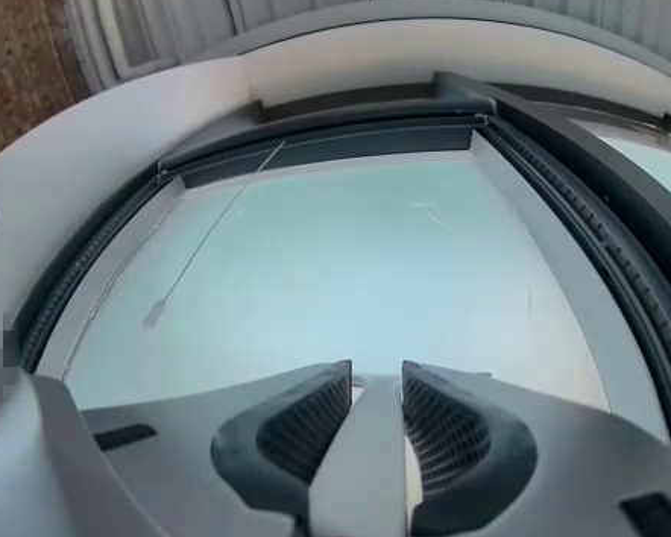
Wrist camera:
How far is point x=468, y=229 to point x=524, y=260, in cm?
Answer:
8.4
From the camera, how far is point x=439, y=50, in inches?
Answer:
27.6
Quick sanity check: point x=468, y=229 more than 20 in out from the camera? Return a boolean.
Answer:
False
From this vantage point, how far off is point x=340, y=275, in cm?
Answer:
27.6
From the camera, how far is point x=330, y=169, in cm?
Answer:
47.9
